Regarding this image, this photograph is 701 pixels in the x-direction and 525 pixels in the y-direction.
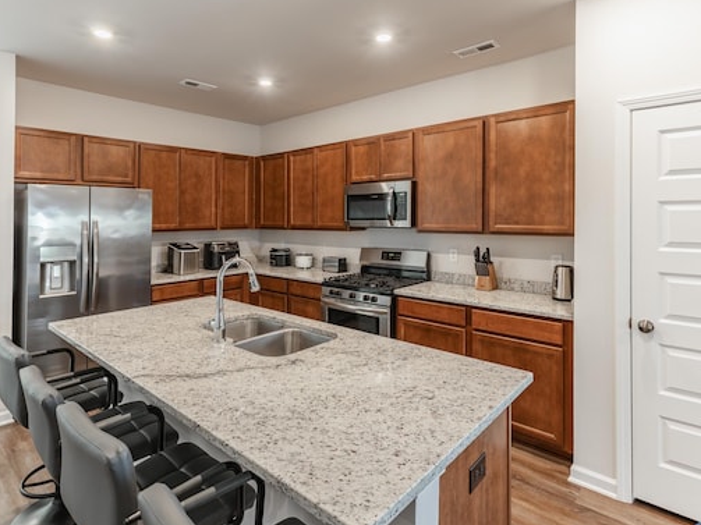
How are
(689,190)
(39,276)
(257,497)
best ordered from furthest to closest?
(39,276), (689,190), (257,497)

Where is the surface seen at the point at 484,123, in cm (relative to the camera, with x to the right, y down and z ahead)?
(101, -106, 328)

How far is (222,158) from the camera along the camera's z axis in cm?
481

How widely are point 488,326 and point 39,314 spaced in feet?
11.0

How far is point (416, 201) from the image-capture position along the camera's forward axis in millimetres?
3741

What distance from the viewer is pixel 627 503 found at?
2.39 m

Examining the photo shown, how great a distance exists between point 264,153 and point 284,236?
1.17m

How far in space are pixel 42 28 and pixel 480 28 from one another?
288 centimetres

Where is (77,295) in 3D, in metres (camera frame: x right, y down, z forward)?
(-2.23, 0.27, 3.40)

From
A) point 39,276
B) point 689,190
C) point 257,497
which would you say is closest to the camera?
point 257,497

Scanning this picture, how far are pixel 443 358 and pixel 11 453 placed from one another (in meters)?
2.91

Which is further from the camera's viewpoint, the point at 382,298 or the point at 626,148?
the point at 382,298

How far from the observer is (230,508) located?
4.58ft

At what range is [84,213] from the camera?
340cm

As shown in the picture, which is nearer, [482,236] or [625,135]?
[625,135]

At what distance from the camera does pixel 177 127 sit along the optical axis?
475 cm

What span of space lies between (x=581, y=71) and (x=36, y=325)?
162 inches

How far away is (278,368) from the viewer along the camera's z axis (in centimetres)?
168

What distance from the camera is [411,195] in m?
3.72

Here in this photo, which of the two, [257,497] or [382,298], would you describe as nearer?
[257,497]

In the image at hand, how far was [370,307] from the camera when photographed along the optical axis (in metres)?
3.58

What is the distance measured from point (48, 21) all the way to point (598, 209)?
138 inches

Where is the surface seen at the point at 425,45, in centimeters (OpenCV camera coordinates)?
(54, -158, 310)
